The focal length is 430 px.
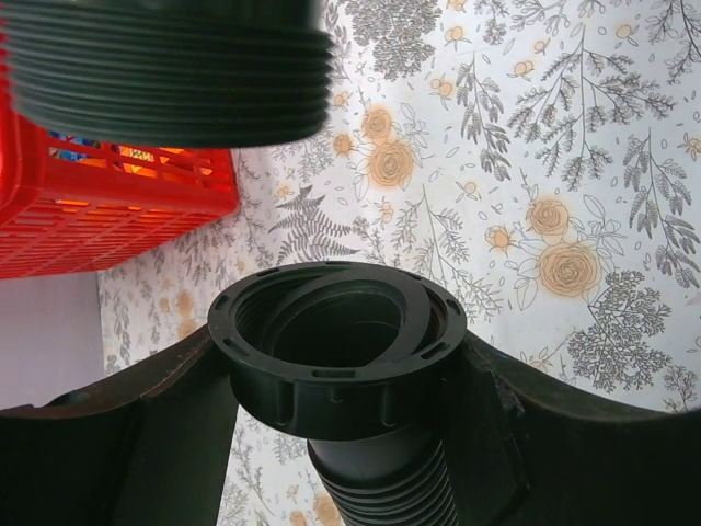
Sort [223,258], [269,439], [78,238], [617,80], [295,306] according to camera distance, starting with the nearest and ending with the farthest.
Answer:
[295,306] < [617,80] < [78,238] < [269,439] < [223,258]

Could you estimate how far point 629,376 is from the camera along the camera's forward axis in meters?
0.29

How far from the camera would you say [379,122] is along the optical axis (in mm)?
396

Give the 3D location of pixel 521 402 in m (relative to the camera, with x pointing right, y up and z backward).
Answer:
(0.031, -0.023, -0.073)

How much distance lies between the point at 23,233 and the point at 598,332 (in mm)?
457

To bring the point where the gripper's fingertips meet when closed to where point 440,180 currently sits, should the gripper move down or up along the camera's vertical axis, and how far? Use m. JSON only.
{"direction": "up", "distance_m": 0.092}

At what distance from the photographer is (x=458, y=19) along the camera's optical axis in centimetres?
36.2

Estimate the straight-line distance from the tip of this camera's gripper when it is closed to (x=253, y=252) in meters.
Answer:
0.33

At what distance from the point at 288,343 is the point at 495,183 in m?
0.27

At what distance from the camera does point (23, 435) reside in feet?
0.15

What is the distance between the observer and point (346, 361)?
0.465 ft

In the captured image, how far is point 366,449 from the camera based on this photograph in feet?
0.35

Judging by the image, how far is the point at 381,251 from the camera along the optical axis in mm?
392

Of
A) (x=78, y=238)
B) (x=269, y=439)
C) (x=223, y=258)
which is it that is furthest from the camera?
(x=223, y=258)

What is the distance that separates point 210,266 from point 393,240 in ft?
0.76

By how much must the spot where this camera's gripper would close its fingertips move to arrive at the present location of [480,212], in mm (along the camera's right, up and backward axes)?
(114, 63, -199)

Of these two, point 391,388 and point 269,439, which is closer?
point 391,388

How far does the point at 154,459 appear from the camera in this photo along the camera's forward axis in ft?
0.25

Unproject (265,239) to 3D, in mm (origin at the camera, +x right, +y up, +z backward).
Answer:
(-81, 29, -460)

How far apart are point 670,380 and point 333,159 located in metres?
0.32

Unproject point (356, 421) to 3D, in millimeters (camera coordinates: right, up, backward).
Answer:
(3, -34, -94)

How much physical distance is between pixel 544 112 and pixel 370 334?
276mm

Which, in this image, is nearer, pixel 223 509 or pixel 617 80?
pixel 617 80

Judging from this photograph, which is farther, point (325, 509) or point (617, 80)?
point (325, 509)

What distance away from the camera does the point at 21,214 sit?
0.28 m

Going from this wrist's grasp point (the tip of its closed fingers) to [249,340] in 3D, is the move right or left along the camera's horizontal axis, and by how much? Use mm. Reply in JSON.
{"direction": "left", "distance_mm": 25}

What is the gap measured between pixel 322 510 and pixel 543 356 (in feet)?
0.84
